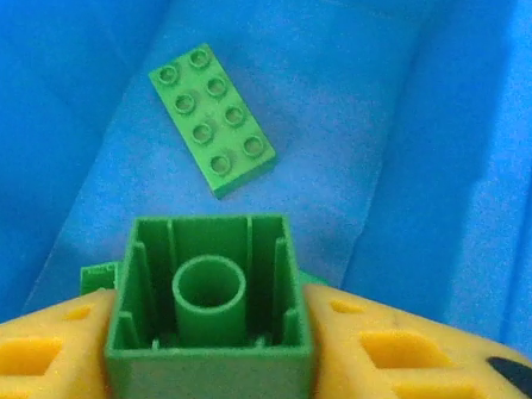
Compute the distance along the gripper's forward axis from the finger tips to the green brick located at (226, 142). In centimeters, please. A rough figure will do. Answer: 11
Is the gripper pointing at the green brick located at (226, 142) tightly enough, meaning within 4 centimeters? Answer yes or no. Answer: Yes
